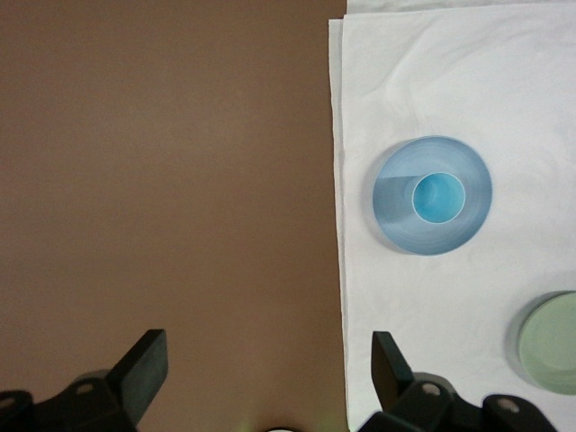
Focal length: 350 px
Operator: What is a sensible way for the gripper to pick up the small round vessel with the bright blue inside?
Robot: Grip it gently by its sides or rim and keep it upright as it is lifted.
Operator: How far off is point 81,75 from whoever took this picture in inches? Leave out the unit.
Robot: 22.5
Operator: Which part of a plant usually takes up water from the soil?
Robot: The roots
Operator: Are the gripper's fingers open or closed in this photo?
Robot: The gripper is open, with its two black fingers spread well apart.
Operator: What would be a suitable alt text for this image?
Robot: A robot gripper's view from above of a blue cup on a blue plate, with a green dish nearby on a white cloth beside a brown surface.
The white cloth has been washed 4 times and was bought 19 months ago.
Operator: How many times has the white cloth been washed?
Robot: The white cloth has been washed 4 times.
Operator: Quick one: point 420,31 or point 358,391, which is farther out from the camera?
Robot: point 358,391
